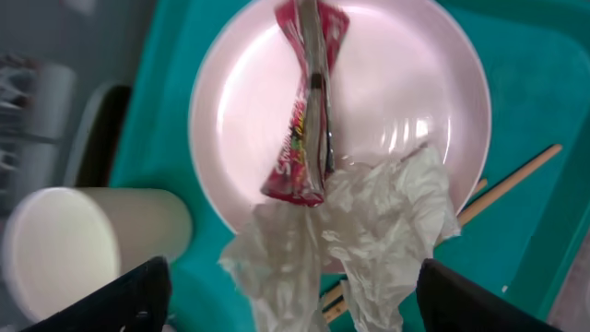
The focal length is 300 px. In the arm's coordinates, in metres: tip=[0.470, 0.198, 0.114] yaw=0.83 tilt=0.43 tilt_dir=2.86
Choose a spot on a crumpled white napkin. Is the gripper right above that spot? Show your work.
Crumpled white napkin: at (370, 230)
Spot straight below the gripper: (321, 217)
Gap right in the picture ≈ 0.028 m
Gap up in the picture ≈ -0.005 m
Picture right, in the arm's axes = (cos(yaw), sin(yaw)) = (cos(0.83), sin(0.83)) = (0.675, 0.738)
Picture up, in the arm's axes = (-sin(yaw), cos(yaw)) = (-0.738, 0.675)
Move = gap right × picture right + gap up × picture up = 0.028 × (0.675, 0.738) + (-0.005) × (-0.738, 0.675) = (0.023, 0.017) m
Target = tip + move = (0.470, 0.198) + (0.023, 0.017) = (0.493, 0.215) m
Distance to move = √(0.023² + 0.017²) = 0.029 m
Lined up (within 0.02 m)? 0.029 ≥ 0.02, so no
